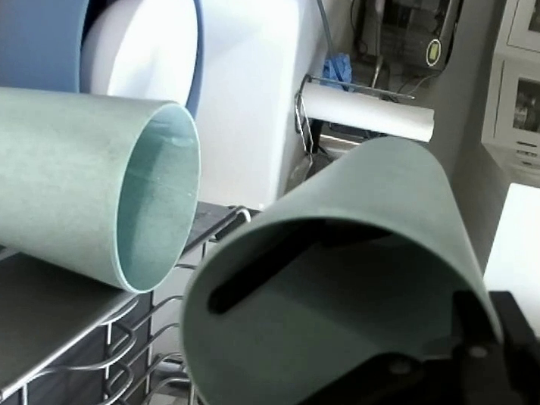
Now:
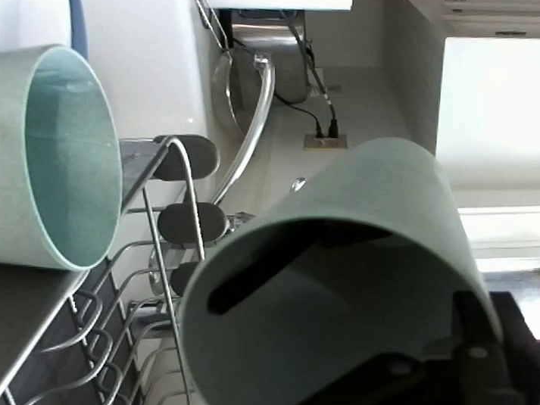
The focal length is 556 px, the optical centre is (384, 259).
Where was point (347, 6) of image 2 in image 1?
[426, 138]
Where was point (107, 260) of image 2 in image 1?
[151, 305]
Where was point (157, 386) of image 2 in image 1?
out of view
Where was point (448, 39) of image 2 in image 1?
[512, 185]
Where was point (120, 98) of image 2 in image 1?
[205, 173]
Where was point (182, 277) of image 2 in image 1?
hidden
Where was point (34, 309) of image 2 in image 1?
[81, 315]
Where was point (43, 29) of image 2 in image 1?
[164, 96]
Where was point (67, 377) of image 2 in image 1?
[81, 403]
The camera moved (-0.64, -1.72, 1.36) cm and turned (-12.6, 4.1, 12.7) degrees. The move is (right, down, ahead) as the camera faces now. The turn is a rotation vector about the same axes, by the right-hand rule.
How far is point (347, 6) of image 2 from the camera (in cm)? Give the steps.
In image 1: (426, 138)
Lens distortion: small
With the camera's turn undone = (426, 138) rotated by (12.6, -4.1, -12.7) degrees = (344, 0)
Parallax in y = 0 - 6 = -6 px, too small to triangulate
Depth ≈ 117.4 cm
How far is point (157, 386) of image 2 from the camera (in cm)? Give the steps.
In image 1: out of view, so can't triangulate
Depth ≈ 59.5 cm
